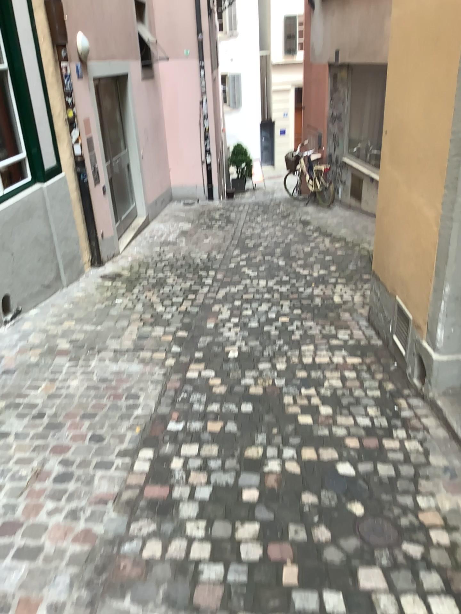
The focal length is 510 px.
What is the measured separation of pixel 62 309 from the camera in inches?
170

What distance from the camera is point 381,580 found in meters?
1.81

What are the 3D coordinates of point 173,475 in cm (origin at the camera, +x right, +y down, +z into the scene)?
(-26, 80, 233)

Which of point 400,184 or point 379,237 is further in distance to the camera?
point 379,237

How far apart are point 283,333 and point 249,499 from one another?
1728 millimetres

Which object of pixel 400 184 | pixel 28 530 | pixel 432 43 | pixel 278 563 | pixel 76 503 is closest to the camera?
pixel 278 563

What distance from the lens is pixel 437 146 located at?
254cm

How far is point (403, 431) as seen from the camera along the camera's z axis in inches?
104

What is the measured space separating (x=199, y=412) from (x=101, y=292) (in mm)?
2332

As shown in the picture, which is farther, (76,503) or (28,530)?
(76,503)

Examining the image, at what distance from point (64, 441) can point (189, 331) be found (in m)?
1.47

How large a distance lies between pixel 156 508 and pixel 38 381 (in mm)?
1417

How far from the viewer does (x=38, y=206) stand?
184 inches

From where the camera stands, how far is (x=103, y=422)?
273 cm

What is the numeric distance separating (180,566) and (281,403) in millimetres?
1177

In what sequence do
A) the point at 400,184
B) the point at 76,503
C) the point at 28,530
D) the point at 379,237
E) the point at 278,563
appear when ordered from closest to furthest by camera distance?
the point at 278,563, the point at 28,530, the point at 76,503, the point at 400,184, the point at 379,237

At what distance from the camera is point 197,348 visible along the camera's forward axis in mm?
3588

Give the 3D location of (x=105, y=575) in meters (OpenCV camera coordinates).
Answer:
(-0.45, 1.01, 1.87)

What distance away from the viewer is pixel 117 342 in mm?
3686

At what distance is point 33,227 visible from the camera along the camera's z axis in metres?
4.57

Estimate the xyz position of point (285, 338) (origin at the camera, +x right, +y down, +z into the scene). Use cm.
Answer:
(41, 28, 369)

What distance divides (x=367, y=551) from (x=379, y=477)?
0.44 metres

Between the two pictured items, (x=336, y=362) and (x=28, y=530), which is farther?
(x=336, y=362)
